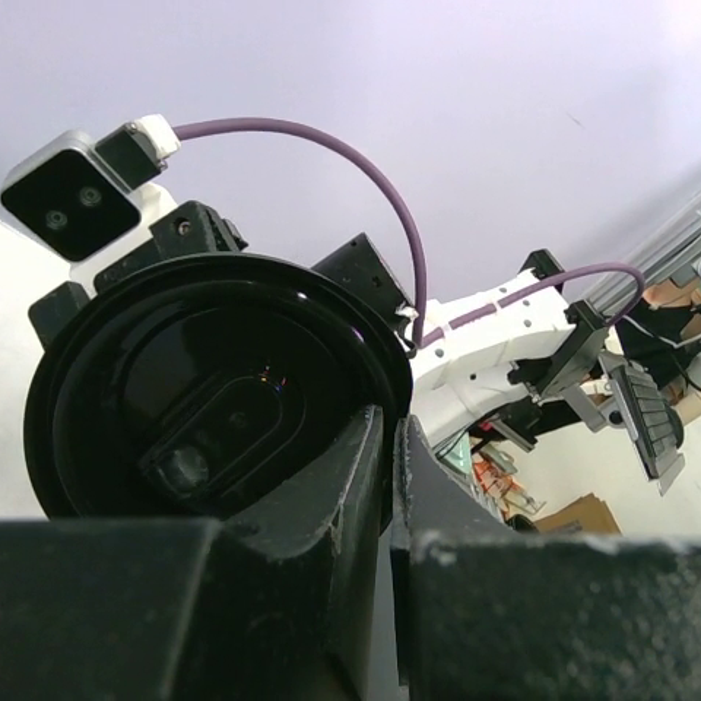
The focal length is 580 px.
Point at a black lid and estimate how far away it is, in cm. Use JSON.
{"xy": [208, 376], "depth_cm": 14.7}
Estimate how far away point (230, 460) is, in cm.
15.2
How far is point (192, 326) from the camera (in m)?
0.144
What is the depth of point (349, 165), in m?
0.725
